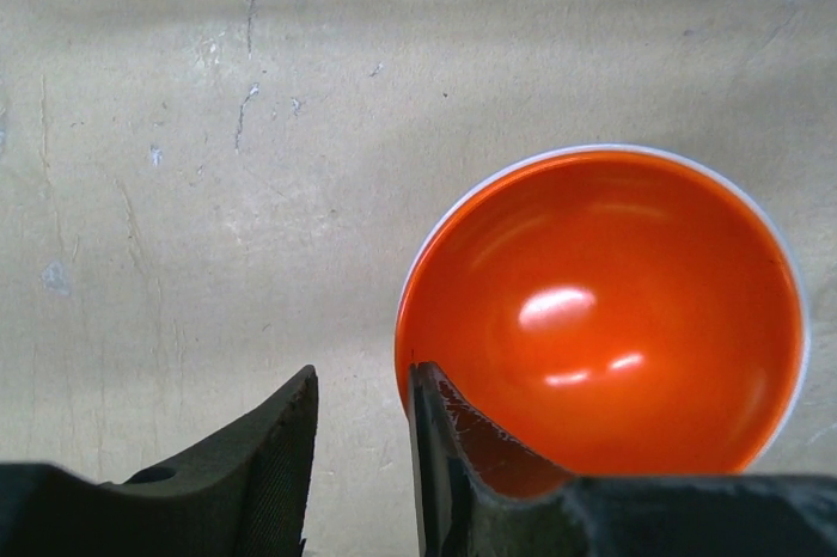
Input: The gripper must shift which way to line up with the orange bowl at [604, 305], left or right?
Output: Right.
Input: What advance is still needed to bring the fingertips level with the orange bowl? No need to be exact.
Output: Approximately 26 mm.
